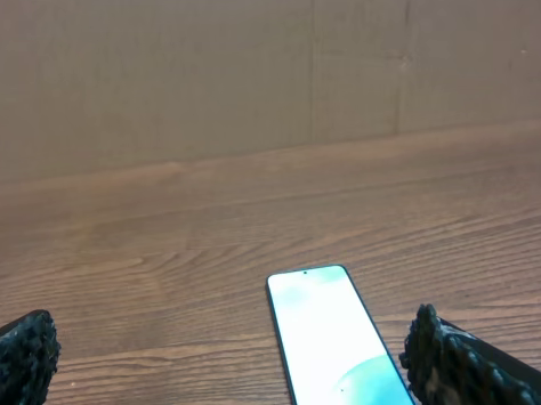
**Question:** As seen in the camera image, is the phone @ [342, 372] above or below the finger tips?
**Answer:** below

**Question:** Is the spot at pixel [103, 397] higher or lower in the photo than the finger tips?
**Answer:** lower

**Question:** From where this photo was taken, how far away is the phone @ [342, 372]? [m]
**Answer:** 0.255 m

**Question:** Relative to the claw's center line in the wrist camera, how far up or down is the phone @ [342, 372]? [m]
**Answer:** down 0.147 m

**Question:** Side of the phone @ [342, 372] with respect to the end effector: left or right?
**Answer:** right

